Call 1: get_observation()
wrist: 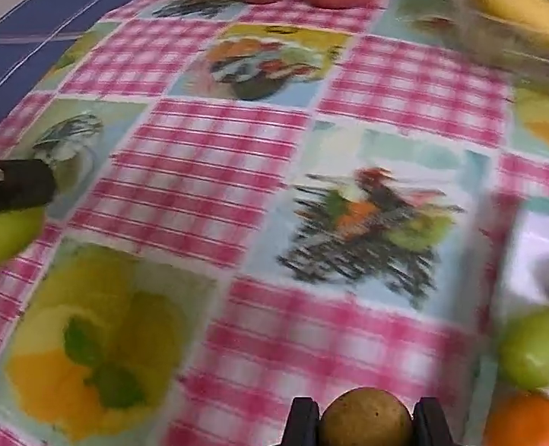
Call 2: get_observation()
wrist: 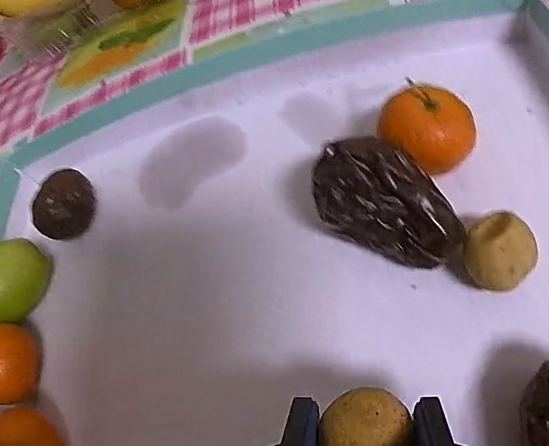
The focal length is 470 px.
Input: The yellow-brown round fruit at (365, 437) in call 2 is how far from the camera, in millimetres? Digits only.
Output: 101
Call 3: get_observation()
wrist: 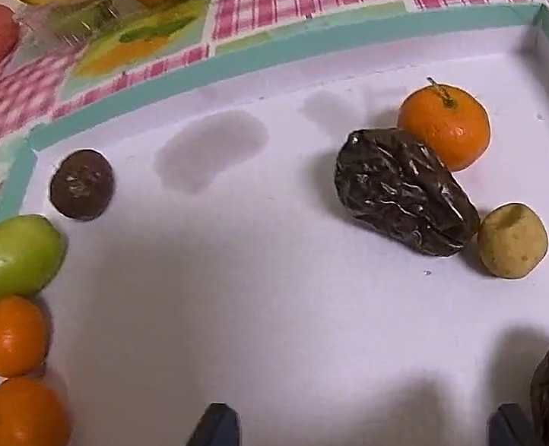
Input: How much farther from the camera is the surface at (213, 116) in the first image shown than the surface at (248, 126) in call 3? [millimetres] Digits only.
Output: 91
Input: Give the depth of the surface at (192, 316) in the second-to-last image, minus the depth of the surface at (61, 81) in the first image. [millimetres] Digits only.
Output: -211
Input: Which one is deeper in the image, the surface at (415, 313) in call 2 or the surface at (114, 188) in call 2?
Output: surface at (114, 188) in call 2
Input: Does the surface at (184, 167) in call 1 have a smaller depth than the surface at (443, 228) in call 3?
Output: No.
